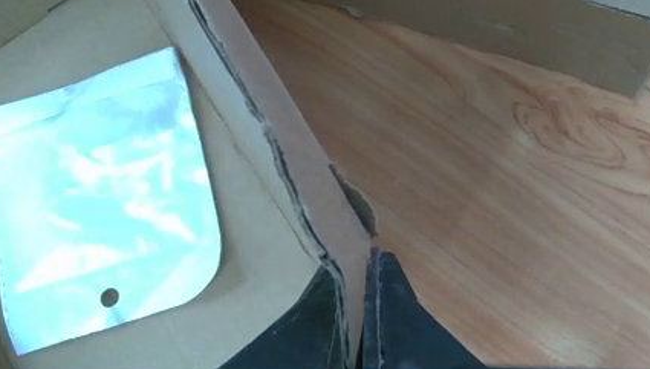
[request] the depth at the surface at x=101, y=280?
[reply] I'd estimate 27.9 cm.
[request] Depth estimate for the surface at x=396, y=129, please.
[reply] Roughly 26.3 cm from the viewpoint.
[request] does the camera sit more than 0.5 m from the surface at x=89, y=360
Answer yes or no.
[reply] no
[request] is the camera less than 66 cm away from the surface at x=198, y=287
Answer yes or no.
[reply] yes
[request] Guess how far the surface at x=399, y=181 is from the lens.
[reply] 26.0 cm or so.
